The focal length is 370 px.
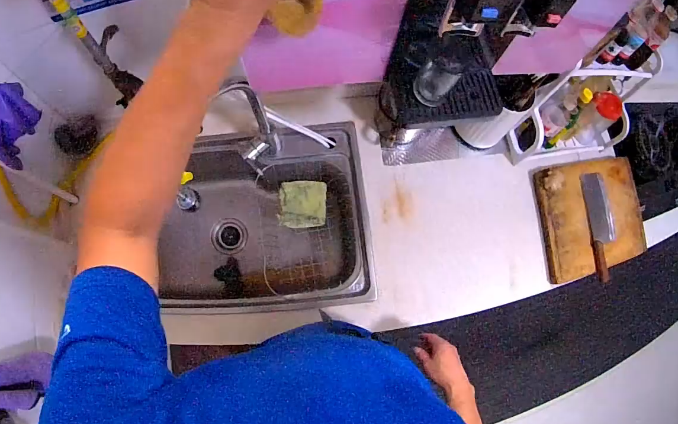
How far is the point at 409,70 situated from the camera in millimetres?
458

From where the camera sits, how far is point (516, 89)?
2.214 feet

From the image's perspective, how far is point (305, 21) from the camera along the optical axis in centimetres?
30.6

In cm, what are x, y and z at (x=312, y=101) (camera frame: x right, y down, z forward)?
(-6.4, -27.9, 89.0)

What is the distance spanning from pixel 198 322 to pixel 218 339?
8.2 centimetres

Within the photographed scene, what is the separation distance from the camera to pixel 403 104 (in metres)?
0.48

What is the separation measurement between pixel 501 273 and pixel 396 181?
37.0cm

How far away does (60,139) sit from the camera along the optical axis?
736 millimetres

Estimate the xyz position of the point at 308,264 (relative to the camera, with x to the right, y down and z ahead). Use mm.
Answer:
(-76, 139, 945)

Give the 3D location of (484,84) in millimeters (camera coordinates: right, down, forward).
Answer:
(218, -176, 477)

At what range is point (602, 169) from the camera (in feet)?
3.14

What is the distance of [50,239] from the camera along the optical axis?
63.3 centimetres

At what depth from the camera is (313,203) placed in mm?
952

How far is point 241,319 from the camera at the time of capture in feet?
2.80
